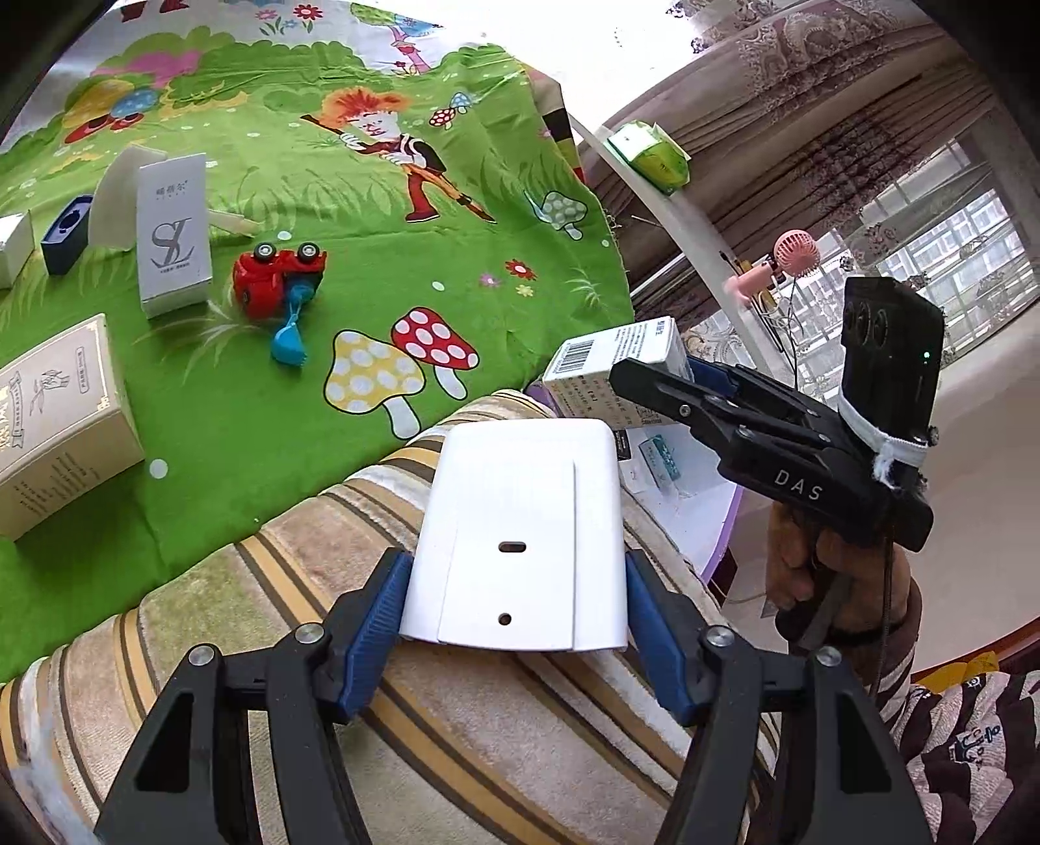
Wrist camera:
the white case near x=539, y=485, width About 2.3 inches.
Which object lies further away from the lens, the green cartoon sheet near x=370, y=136 or the white case near x=539, y=485? The green cartoon sheet.
